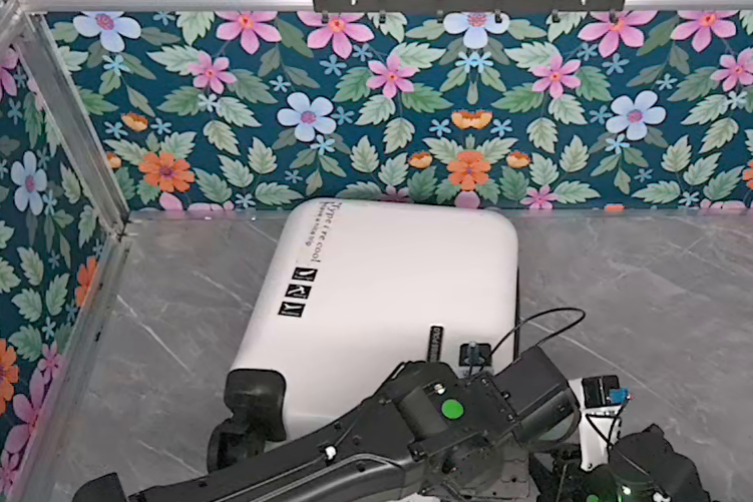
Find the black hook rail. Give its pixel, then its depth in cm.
(380, 3), 93.5 cm
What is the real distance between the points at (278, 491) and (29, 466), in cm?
71.3
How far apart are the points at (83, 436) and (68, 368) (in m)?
0.162
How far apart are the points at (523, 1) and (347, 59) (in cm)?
26.1
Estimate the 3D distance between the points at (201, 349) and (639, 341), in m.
0.634
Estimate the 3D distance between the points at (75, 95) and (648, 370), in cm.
91.9
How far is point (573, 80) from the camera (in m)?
1.074
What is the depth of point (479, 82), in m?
1.073
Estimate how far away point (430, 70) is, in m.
1.055
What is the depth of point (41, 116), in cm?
105.4
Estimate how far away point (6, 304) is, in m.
0.965
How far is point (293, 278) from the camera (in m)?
0.862
